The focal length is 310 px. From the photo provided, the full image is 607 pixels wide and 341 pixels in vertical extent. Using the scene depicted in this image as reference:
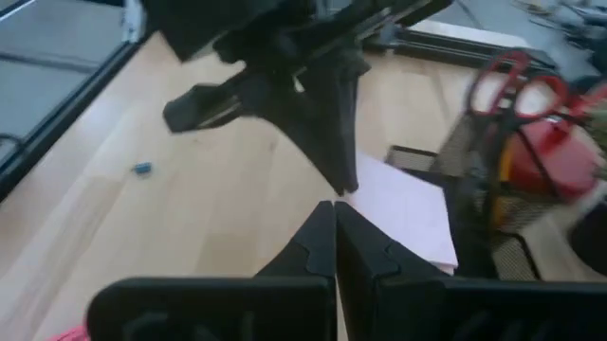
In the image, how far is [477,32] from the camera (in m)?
0.67

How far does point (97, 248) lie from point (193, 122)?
15.7 centimetres

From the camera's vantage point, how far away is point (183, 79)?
0.43 metres

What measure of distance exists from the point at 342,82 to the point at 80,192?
0.28m

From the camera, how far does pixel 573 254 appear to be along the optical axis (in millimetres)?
327

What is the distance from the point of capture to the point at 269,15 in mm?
154

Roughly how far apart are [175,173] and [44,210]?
0.380 ft

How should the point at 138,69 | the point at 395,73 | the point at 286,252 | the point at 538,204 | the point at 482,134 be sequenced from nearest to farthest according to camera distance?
the point at 286,252 → the point at 538,204 → the point at 482,134 → the point at 138,69 → the point at 395,73

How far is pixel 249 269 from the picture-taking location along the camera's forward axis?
267 millimetres

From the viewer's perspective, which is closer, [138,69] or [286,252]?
[286,252]

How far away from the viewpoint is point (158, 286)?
34 mm

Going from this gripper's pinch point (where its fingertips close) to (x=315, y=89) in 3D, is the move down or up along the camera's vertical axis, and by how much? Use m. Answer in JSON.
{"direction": "up", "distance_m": 0.062}

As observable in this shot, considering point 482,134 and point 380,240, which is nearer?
point 380,240

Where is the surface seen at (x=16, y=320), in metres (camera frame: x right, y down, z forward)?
(-0.203, 0.107, 0.218)

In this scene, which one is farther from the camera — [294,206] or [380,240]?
[294,206]

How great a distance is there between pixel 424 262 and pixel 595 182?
443mm

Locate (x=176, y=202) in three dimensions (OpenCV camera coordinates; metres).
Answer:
(-0.122, 0.031, 0.300)

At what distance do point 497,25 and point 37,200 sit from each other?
11.824 ft

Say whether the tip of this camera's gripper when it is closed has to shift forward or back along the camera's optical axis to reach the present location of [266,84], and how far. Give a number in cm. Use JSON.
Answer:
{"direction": "forward", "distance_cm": 6.2}

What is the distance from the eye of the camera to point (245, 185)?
1.067ft

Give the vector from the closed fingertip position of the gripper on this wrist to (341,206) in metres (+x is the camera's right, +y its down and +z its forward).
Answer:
(0.003, -0.006, -0.006)

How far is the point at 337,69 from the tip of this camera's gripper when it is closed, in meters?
0.09

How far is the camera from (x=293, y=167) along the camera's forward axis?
1.152 feet

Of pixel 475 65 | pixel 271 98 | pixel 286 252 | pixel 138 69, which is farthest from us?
pixel 475 65

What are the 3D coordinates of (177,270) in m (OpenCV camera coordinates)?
(-0.104, 0.084, 0.257)

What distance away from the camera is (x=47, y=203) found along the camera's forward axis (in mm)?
281

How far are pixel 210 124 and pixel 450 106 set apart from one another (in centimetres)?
40.3
